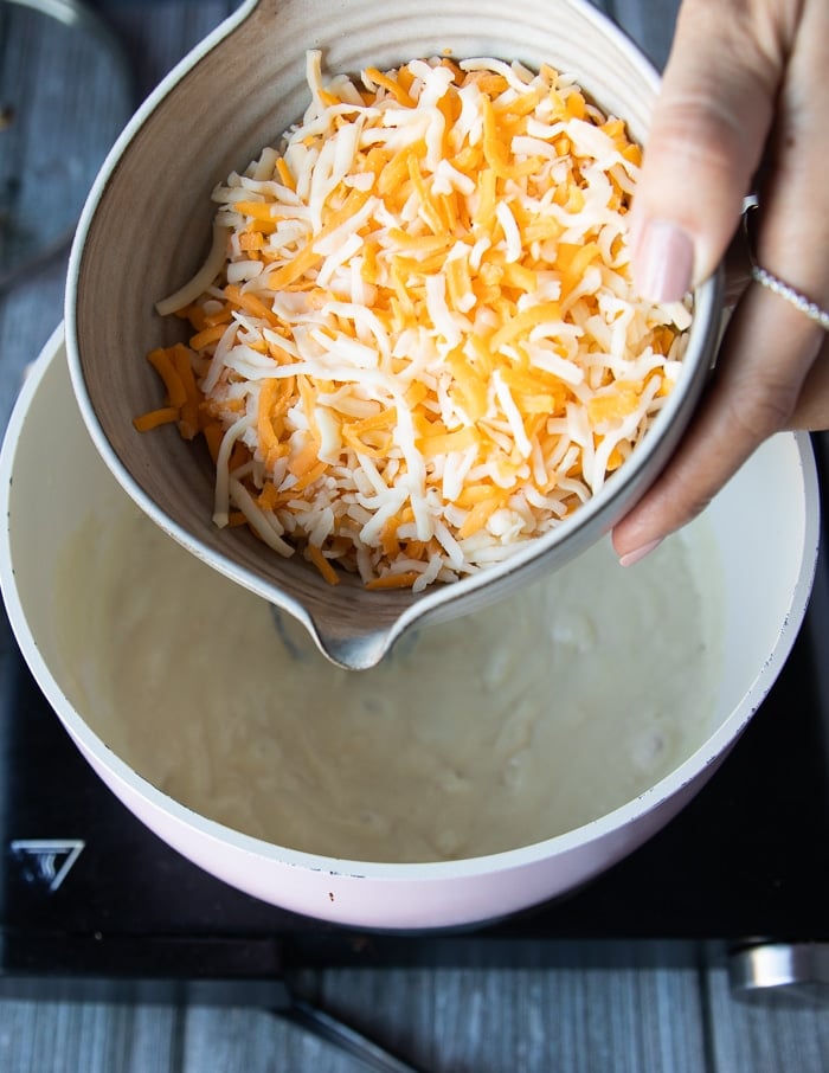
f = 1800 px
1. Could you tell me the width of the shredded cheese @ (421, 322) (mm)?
91 millimetres
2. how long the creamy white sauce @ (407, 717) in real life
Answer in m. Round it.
0.14 metres
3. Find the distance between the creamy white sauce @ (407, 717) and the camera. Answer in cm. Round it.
41 centimetres
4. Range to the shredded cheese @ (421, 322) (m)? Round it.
0.34 metres
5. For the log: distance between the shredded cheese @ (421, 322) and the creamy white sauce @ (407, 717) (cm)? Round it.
11 centimetres
